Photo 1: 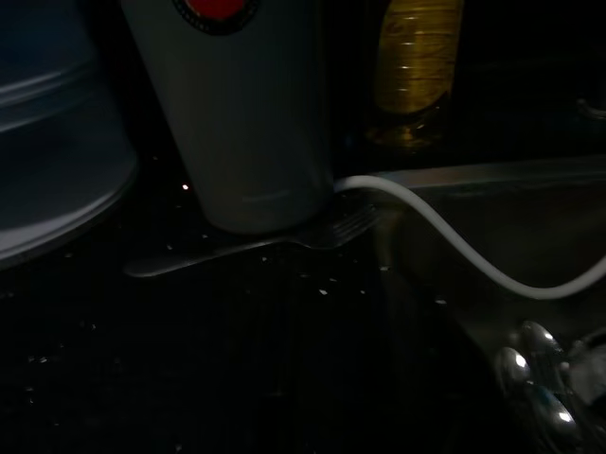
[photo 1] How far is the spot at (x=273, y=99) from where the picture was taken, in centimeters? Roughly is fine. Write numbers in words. Twenty-two centimetres
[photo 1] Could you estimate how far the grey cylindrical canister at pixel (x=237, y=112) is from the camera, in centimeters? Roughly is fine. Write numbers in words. Twenty-two centimetres
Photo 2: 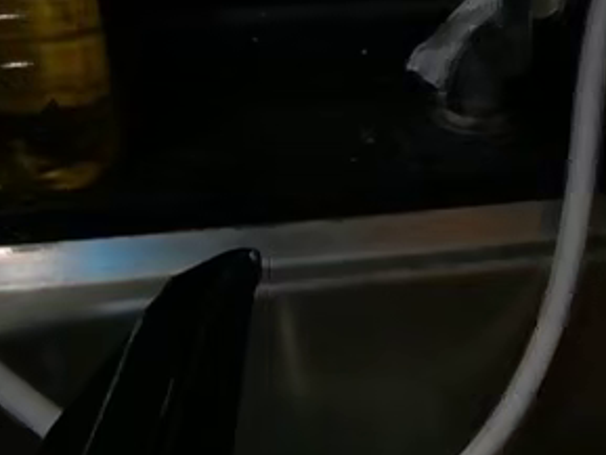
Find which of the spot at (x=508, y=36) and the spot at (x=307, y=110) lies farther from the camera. The spot at (x=307, y=110)
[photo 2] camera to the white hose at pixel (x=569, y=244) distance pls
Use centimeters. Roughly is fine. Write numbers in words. Thirty-three centimetres
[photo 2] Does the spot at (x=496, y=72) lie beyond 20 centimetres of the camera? Yep
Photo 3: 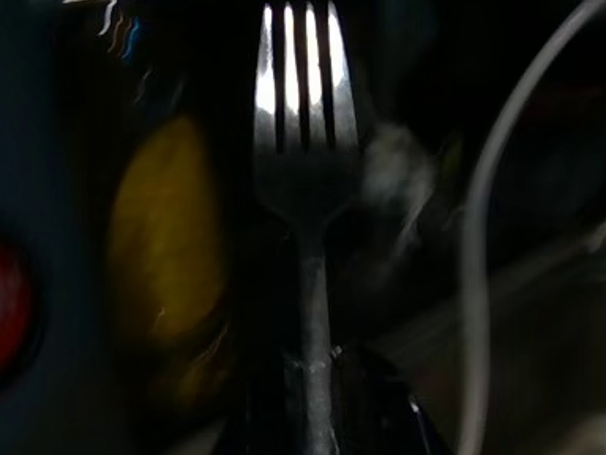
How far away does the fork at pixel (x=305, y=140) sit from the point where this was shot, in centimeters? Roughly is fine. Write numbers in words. Thirteen centimetres
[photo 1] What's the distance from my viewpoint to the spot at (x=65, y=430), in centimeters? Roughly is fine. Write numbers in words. Seventeen centimetres
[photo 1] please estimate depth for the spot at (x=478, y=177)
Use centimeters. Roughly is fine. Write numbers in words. Thirty-six centimetres
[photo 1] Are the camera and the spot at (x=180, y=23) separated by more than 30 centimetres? Nope
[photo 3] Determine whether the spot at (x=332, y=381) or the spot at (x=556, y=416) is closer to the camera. The spot at (x=332, y=381)
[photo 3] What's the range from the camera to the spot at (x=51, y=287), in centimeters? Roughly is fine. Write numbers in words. Sixteen centimetres
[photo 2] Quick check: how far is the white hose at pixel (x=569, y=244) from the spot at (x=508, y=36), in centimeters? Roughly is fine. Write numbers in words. Nine centimetres
